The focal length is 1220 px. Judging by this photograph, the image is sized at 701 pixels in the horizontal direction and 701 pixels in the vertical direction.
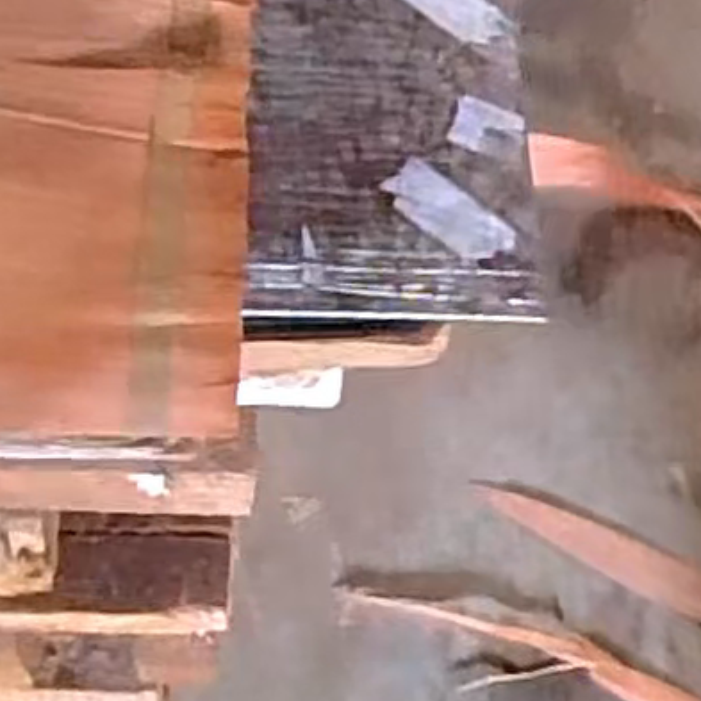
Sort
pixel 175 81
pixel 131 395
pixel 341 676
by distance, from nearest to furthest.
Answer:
pixel 131 395 < pixel 175 81 < pixel 341 676

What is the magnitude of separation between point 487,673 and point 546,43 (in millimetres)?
702

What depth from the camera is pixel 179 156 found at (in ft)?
0.841

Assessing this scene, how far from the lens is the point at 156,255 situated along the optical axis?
245 mm

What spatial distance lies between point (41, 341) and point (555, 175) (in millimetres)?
1039

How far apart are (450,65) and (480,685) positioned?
80.8cm

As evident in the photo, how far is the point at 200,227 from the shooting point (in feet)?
0.815

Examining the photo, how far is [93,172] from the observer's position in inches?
9.98

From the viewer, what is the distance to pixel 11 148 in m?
0.254

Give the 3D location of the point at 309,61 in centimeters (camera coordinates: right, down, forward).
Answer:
(-0.9, -6.5, 27.4)

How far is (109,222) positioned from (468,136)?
0.081m

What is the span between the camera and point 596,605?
3.447 feet

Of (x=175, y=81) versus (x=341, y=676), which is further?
(x=341, y=676)

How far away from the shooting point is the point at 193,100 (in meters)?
0.259

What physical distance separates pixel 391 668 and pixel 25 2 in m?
0.817

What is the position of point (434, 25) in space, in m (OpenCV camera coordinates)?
(0.019, -0.075, 0.283)

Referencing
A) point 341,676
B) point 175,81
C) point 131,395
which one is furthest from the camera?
point 341,676

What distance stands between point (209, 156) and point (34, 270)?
4.4 cm

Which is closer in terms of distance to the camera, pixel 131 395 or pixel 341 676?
pixel 131 395

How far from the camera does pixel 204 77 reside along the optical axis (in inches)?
10.24

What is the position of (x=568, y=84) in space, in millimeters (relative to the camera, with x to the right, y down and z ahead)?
(228, -280, 1309)

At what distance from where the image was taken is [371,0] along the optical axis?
0.283 metres

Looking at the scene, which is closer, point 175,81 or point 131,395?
point 131,395
